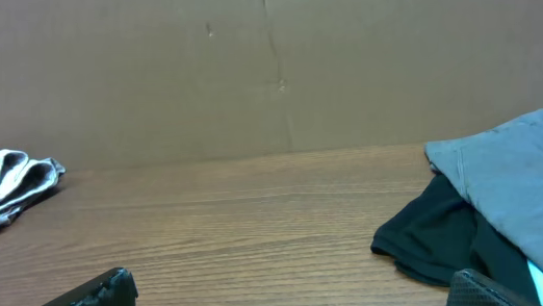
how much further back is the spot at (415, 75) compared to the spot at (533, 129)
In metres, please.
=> 0.081
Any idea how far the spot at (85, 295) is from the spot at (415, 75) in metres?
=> 0.566
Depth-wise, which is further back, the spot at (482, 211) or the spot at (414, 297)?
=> spot at (482, 211)
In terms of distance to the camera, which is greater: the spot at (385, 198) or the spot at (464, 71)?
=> spot at (464, 71)
